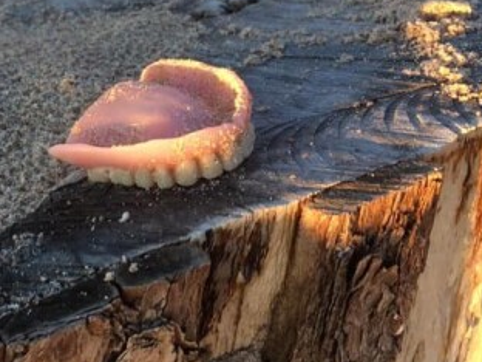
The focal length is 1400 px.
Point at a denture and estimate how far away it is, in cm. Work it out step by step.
Position in the image: (164, 127)
Endpoints: (50, 153), (249, 105)
Size in pixels = sqrt((249 - 50)^2 + (153 - 105)^2) = 205 px
Real size ≈ 5.9 cm
Depth = focal length * real size / size in pixels = 1400 * 5.9 / 205 = 40.3 cm
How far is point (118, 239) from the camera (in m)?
0.378
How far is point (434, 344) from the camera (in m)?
0.442
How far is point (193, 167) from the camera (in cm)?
39.1
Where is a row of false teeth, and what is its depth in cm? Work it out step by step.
Position in the image: (178, 172)
Endpoints: (88, 180), (249, 153)
Size in pixels = sqrt((249 - 88)^2 + (180 - 153)^2) = 163 px
Real size ≈ 4.6 cm
Depth = focal length * real size / size in pixels = 1400 * 4.6 / 163 = 39.5 cm
